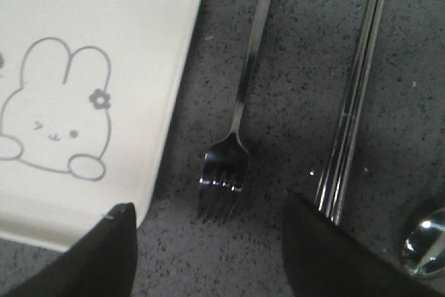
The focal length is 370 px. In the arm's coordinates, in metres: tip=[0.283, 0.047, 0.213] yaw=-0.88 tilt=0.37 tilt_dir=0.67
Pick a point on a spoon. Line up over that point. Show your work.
Spoon: at (428, 240)
Spot straight below the gripper: (212, 184)
Offset right in the image ~ 0.124 m
Offset up in the image ~ -0.037 m
Image right, in the arm's axes = (cos(yaw), sin(yaw)) = (cos(-0.88), sin(-0.88)) = (0.637, -0.771)
Image up, in the arm's axes = (-sin(yaw), cos(yaw)) = (0.771, 0.637)
Move = offset right * image right + offset up * image up = 0.124 * (0.637, -0.771) + (-0.037) * (0.771, 0.637) = (0.050, -0.119) m
Target = tip + move = (0.283, 0.047) + (0.050, -0.119) = (0.333, -0.072) m
Distance to move = sqrt(0.050**2 + (-0.119)**2) = 0.129 m
Lined up before moving (within 0.02 m)? 0.129 >= 0.02, so no
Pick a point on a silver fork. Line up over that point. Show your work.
Silver fork: at (240, 104)
Spot straight below the gripper: (212, 184)
Offset right in the image ~ 0.018 m
Offset up in the image ~ 0.045 m
Image right, in the arm's axes = (cos(yaw), sin(yaw)) = (cos(-0.88), sin(-0.88)) = (0.637, -0.771)
Image up, in the arm's axes = (-sin(yaw), cos(yaw)) = (0.771, 0.637)
Move = offset right * image right + offset up * image up = 0.018 * (0.637, -0.771) + 0.045 * (0.771, 0.637) = (0.046, 0.015) m
Target = tip + move = (0.283, 0.047) + (0.046, 0.015) = (0.329, 0.062) m
Distance to move = sqrt(0.046**2 + 0.015**2) = 0.048 m
Lined up before moving (within 0.02 m)? 0.048 >= 0.02, so no
